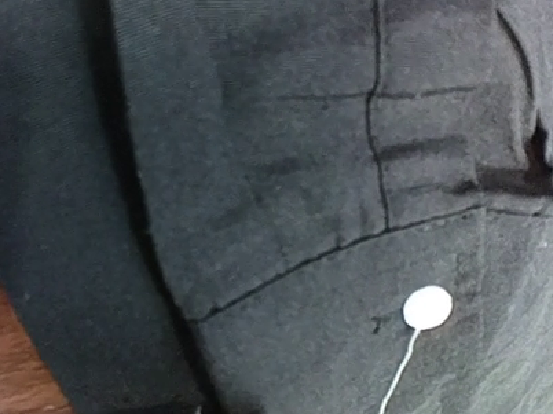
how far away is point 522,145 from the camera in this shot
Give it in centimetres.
12.9 centimetres
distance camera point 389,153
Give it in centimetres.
10.3 centimetres
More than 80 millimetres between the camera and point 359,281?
yep
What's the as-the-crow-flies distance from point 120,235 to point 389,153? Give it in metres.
0.061 metres
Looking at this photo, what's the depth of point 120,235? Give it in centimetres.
8.0 centimetres
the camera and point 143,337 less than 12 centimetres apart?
yep
